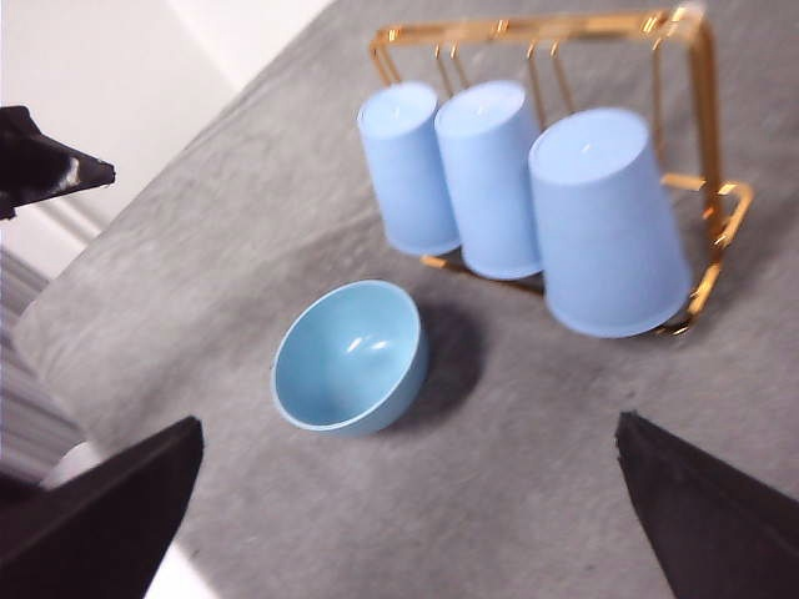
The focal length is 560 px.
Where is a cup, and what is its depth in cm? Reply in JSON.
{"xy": [617, 273], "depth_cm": 29.5}
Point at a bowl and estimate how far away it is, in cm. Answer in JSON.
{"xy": [351, 358], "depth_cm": 44.3}
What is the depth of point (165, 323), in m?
0.62
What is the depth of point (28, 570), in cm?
7.4
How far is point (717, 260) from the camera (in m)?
0.37
